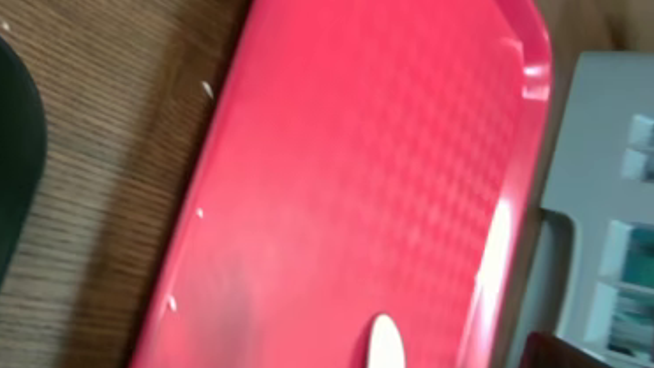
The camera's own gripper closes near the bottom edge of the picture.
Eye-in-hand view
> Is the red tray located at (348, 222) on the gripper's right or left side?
Right
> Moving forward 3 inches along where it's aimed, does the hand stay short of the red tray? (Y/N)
Y
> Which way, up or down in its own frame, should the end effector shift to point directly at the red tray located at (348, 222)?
Down
